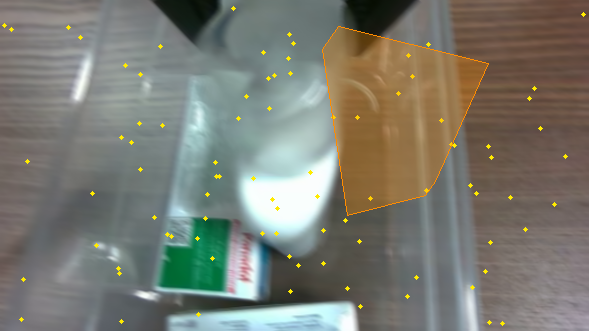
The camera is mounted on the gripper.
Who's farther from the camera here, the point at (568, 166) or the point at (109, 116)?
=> the point at (109, 116)
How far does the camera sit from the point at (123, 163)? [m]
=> about 0.231 metres
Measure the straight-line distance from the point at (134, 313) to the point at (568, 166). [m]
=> about 0.250 metres
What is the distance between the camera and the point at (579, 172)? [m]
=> about 0.202 metres
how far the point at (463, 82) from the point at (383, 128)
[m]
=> about 0.057 metres
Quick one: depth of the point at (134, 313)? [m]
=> about 0.199 metres
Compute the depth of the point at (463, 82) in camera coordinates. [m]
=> about 0.226 metres
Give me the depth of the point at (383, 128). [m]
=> about 0.221 metres
